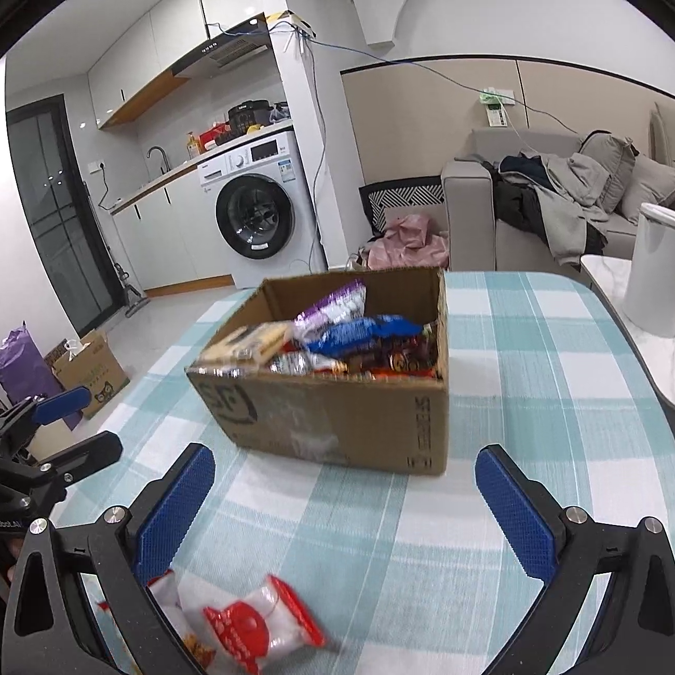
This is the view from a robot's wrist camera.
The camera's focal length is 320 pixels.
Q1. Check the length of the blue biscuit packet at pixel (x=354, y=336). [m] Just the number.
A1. 0.084

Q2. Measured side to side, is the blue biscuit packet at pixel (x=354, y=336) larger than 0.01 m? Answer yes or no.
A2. Yes.

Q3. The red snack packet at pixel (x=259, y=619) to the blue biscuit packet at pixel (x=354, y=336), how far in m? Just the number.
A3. 0.212

